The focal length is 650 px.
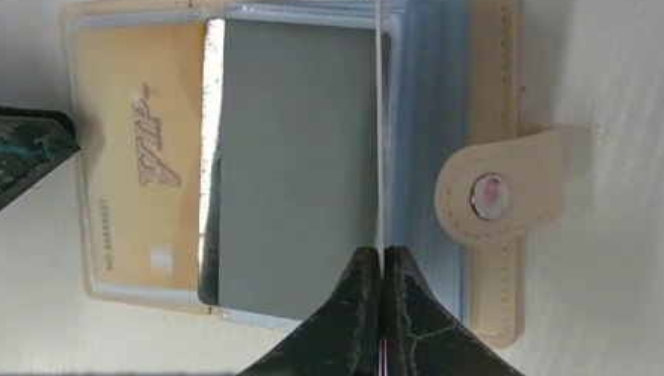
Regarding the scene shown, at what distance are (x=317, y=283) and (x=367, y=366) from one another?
10.2 cm

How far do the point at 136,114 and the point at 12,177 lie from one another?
0.141ft

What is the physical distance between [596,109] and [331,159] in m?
0.07

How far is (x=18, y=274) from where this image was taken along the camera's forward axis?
0.27 m

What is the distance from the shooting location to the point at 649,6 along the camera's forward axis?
0.15 m

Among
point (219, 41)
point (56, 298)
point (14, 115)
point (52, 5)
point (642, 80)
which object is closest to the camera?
point (642, 80)

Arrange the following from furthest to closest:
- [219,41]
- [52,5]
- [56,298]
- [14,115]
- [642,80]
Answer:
[56,298]
[52,5]
[14,115]
[219,41]
[642,80]

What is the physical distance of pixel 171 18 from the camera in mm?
215

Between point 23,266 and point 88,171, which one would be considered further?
point 23,266

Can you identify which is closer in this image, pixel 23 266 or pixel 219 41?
pixel 219 41

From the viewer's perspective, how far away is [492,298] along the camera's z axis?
0.599 ft

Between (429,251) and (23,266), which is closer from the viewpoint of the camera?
(429,251)

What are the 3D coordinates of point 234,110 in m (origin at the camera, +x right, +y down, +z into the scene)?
(-0.027, -0.022, 0.188)

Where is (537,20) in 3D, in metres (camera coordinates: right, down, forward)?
(0.054, -0.044, 0.167)

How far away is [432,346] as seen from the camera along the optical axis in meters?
0.09

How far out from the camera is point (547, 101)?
0.554 feet

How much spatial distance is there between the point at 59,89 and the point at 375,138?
0.14 meters

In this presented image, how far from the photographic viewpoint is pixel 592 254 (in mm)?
170

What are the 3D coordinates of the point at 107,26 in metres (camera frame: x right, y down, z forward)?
(-0.074, -0.054, 0.225)

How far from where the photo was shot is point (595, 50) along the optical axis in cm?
16.1

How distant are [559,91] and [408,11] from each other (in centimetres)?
4.5

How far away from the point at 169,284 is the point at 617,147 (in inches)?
5.98

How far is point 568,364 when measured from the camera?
178 mm
